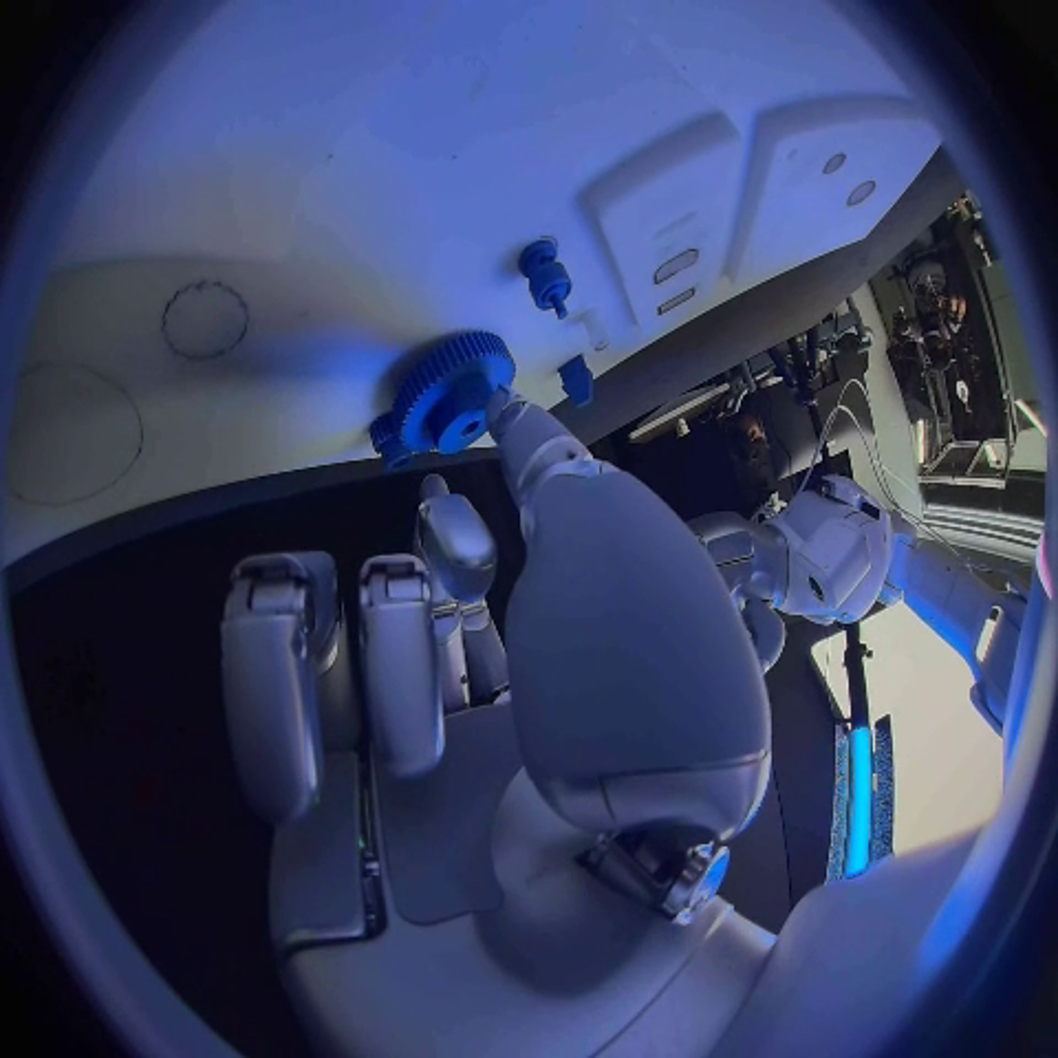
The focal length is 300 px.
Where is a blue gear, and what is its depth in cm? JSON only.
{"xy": [441, 402], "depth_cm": 12.4}
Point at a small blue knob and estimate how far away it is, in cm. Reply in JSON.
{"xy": [549, 285], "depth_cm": 8.7}
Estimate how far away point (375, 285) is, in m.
0.071
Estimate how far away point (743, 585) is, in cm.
20.8
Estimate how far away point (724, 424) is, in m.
1.592
